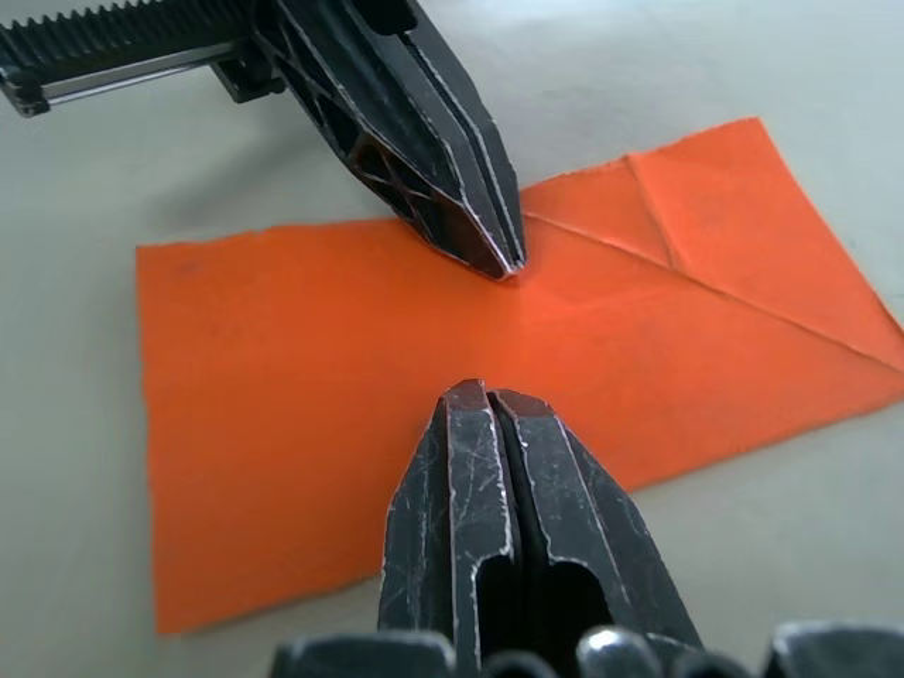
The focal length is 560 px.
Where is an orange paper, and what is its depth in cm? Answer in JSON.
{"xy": [688, 314], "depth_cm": 11.7}
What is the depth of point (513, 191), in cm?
11.3
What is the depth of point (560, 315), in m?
0.117
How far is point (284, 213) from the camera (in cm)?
12.8
